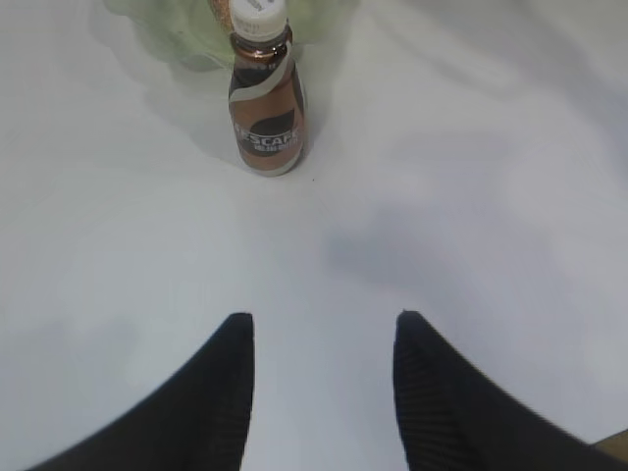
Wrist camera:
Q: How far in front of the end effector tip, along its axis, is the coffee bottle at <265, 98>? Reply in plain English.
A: To be level with the coffee bottle at <265, 98>, the gripper must still advance 22.1 cm.
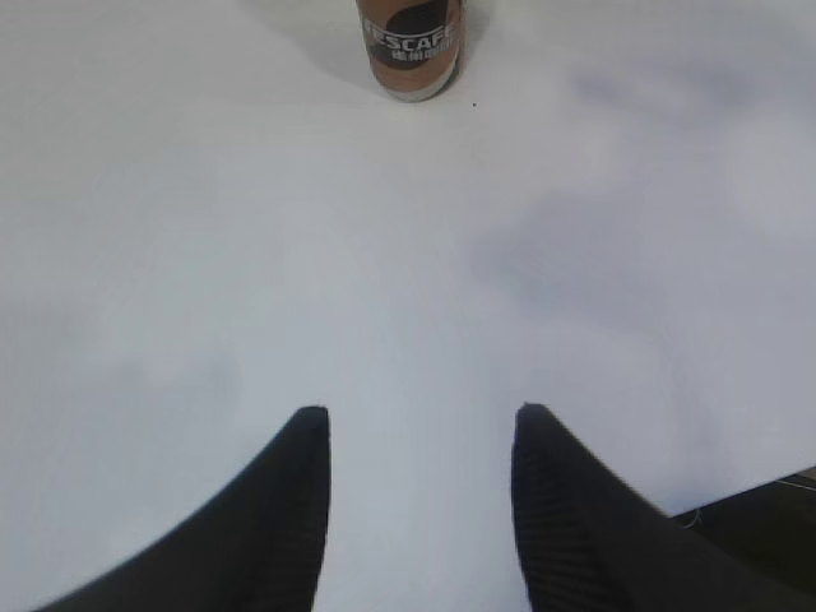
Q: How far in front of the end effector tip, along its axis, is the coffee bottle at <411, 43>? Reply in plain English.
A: To be level with the coffee bottle at <411, 43>, the gripper must still advance 24.7 cm.
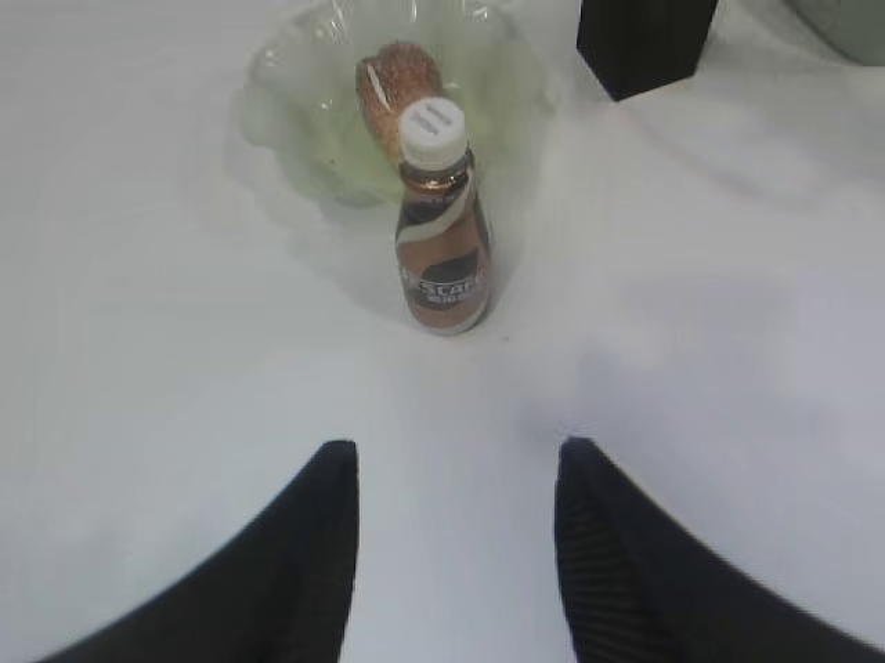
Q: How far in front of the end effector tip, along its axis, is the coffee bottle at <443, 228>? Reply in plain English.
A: To be level with the coffee bottle at <443, 228>, the gripper must still advance 24.0 cm.
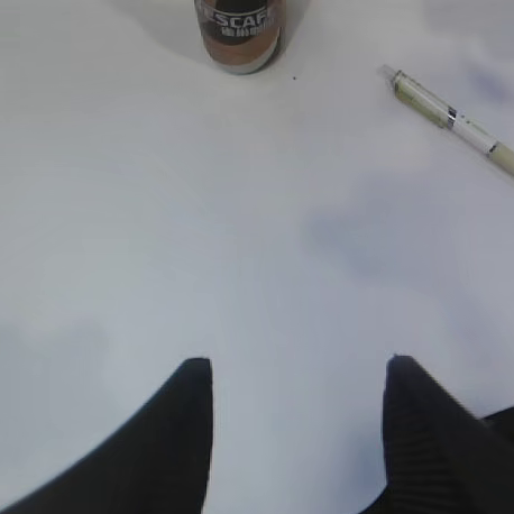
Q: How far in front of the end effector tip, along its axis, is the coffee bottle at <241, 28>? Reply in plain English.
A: To be level with the coffee bottle at <241, 28>, the gripper must still advance 26.2 cm.
